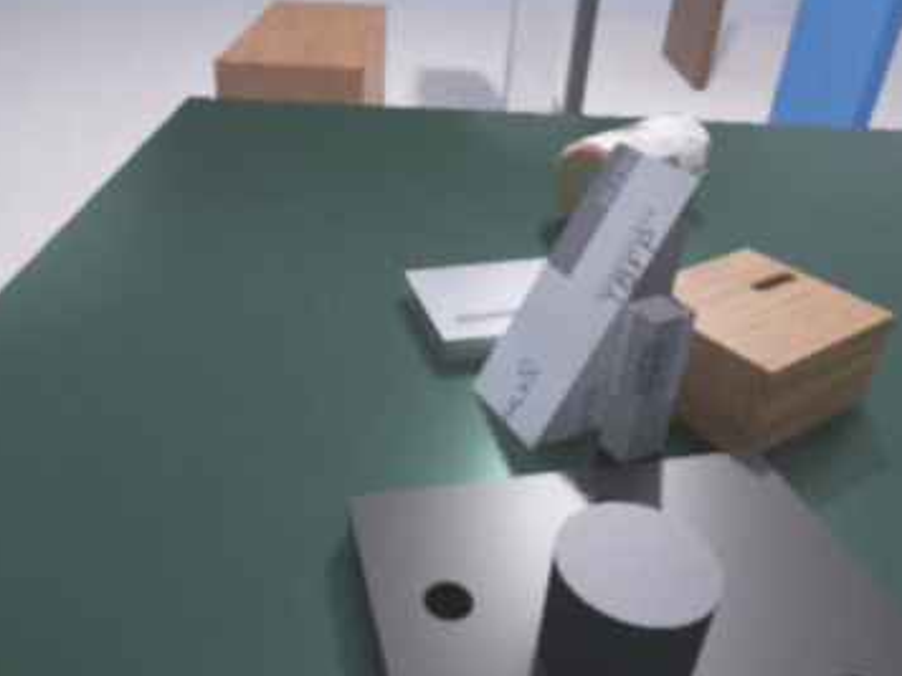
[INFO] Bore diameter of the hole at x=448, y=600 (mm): 18
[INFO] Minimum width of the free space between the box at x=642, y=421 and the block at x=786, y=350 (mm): 41
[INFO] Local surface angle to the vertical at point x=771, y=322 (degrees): 90
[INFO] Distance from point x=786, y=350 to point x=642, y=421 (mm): 84
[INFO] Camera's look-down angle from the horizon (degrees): 32
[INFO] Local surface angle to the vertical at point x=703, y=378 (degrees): 0
